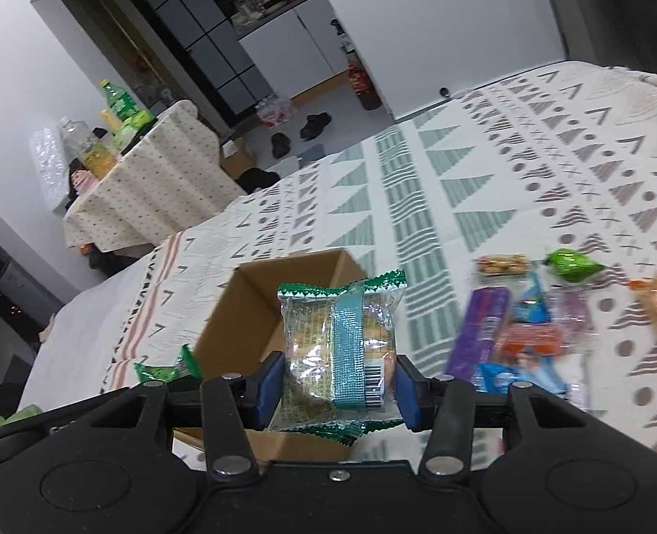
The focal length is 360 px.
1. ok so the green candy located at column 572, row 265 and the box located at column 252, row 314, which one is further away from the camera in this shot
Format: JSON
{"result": "box"}
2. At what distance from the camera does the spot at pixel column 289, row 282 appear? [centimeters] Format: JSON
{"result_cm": 39.5}
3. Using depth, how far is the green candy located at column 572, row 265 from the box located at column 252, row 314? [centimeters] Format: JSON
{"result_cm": 34.4}
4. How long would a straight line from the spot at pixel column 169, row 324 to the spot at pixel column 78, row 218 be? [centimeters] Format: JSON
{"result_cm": 56.3}
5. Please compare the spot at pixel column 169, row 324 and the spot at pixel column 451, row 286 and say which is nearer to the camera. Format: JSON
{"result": "spot at pixel column 451, row 286"}
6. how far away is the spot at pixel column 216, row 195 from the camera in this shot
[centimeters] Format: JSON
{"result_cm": 106.9}
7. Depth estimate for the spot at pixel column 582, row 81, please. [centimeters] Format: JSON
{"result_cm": 42.4}
